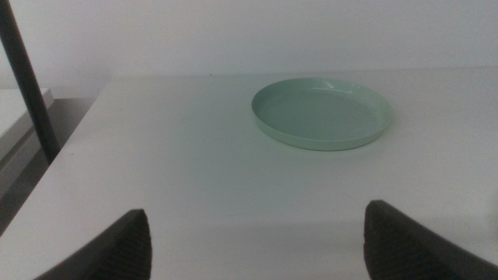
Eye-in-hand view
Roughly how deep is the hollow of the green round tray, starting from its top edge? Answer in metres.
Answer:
0.015
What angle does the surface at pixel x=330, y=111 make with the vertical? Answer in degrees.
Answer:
89
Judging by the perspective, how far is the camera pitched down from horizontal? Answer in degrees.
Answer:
32
